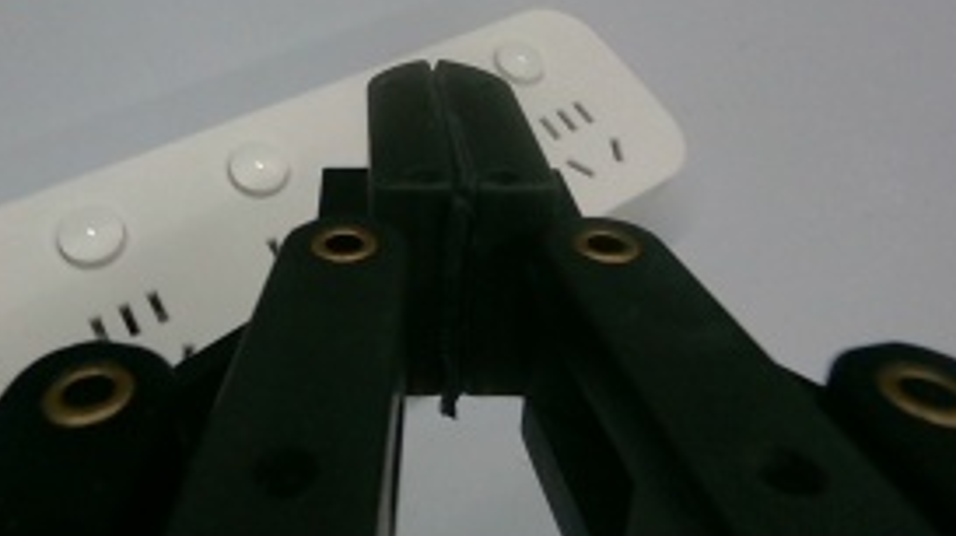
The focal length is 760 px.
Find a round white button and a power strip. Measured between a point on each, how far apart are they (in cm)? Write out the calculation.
Round white button: pixel (92, 225), depth ≈ 17.2 cm
Power strip: pixel (124, 257), depth ≈ 17.1 cm
Difference in the image plane ≈ 1.0 cm
Depth difference = 17.2 − 17.1 = 0.1 cm
Straight-line distance = √(difference in the image plane² + depth difference²) = √(1.0² + 0.1²) = 1.0 cm
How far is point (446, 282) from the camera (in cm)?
8.4
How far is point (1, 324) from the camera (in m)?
0.16
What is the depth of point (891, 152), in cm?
27.3
